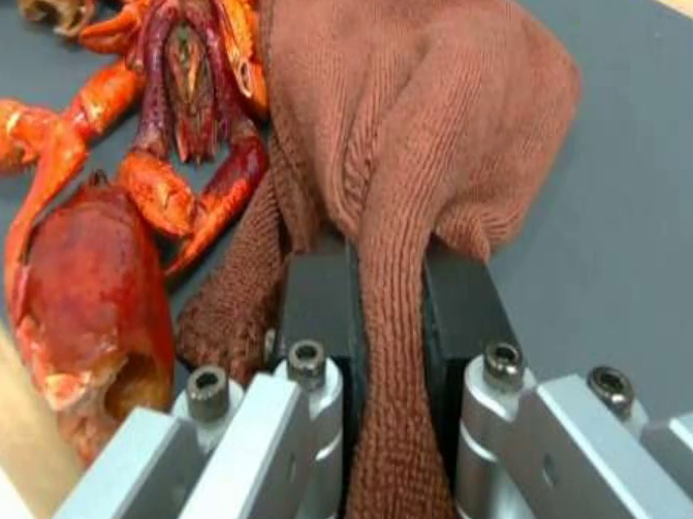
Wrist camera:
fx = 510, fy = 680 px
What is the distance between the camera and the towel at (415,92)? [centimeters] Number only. 13.9
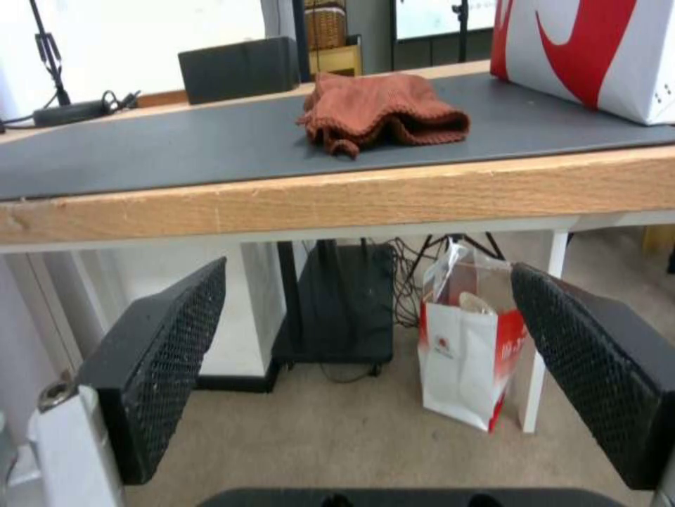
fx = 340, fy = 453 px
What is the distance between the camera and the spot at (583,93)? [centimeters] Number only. 25.0
